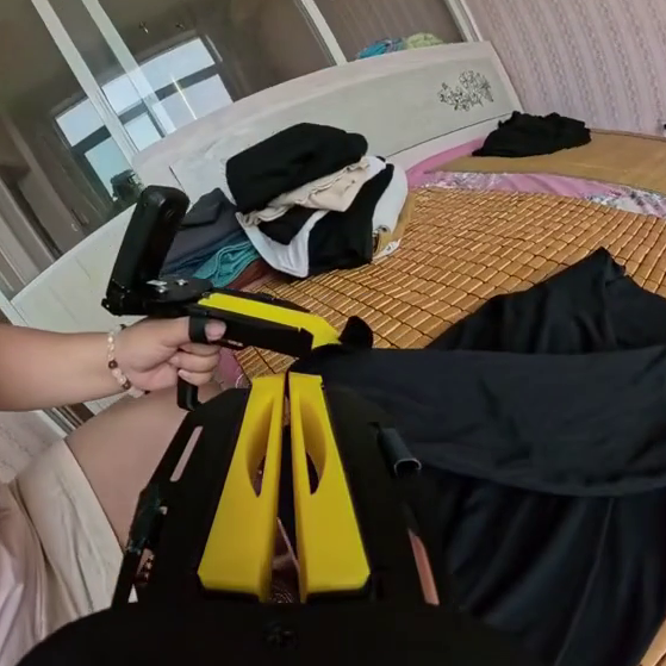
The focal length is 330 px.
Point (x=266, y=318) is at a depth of 25.4 centimetres.
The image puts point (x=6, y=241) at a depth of 146.6 centimetres.
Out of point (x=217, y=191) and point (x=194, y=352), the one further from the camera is point (x=217, y=191).
